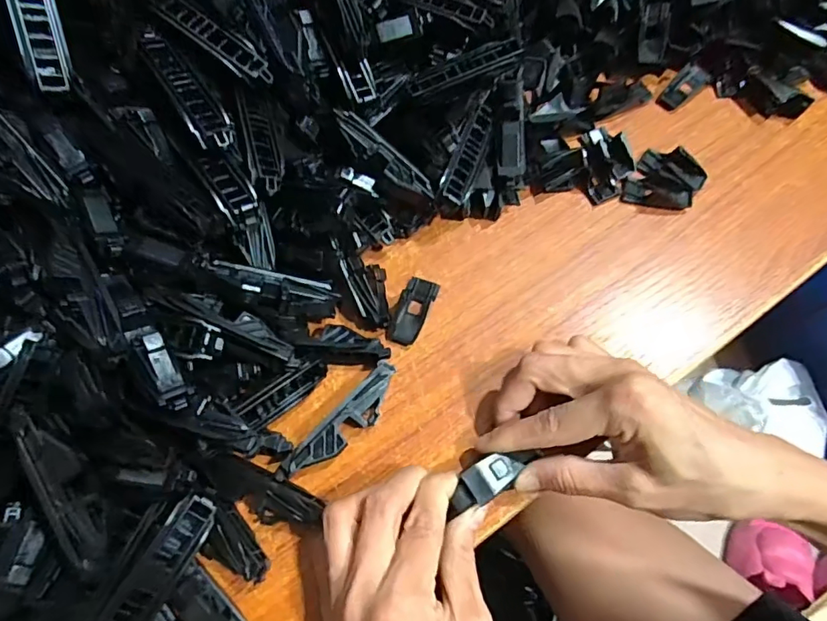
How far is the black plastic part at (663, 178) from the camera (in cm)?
33.5
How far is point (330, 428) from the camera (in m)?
0.271
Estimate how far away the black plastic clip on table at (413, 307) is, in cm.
31.0
